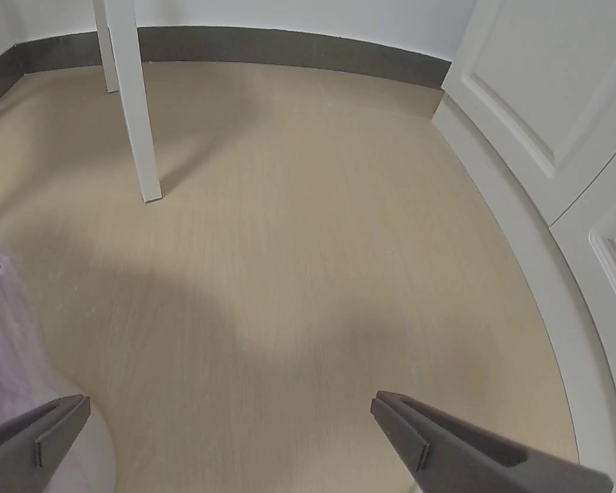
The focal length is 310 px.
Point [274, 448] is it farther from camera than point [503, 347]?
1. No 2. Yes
1.
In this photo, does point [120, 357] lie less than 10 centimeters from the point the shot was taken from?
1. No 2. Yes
1.
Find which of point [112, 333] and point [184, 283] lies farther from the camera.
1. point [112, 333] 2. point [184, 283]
2.
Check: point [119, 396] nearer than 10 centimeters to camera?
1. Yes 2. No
2.
